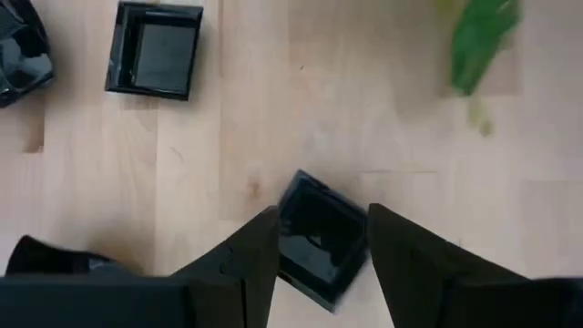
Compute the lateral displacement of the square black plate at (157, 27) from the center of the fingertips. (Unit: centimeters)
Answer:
Left by 10.6 centimeters.
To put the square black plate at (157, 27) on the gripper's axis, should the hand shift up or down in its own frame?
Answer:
Up.
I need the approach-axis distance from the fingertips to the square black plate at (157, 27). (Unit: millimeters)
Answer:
Approximately 132 millimeters.
